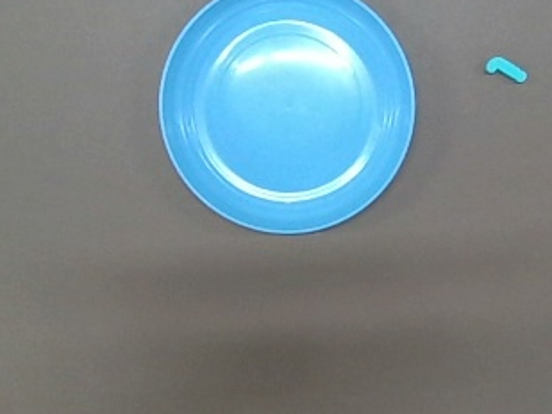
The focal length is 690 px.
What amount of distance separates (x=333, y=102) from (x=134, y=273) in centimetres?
21.5

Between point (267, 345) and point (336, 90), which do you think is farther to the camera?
point (267, 345)

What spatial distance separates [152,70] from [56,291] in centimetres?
20.0

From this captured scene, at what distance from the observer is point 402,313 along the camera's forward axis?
575mm

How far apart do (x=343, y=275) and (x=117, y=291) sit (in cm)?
18.8

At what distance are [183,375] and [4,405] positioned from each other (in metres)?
0.15

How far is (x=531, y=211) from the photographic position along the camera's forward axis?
557 millimetres

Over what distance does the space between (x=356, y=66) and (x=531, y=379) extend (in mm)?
301

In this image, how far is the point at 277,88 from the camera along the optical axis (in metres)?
0.55

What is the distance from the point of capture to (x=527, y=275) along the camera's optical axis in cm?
56.5

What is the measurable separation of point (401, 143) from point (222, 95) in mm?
146

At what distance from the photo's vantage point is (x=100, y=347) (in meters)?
0.59

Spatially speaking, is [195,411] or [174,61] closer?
[174,61]

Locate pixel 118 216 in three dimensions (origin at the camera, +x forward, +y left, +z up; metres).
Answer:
(0.576, 0.128, -0.008)

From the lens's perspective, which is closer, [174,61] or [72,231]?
[174,61]

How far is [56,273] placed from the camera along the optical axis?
0.59 metres

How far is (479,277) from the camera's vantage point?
1.861ft

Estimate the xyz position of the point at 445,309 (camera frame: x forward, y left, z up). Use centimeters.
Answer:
(57.3, -14.2, -8.5)

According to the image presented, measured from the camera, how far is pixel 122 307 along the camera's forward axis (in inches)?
23.10

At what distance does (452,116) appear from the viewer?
0.55m

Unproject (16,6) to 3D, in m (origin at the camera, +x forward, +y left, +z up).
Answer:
(0.555, 0.205, 0.160)

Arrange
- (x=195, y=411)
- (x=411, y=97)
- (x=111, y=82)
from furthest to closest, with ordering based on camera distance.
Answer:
(x=195, y=411) → (x=111, y=82) → (x=411, y=97)

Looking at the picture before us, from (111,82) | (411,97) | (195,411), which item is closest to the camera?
(411,97)
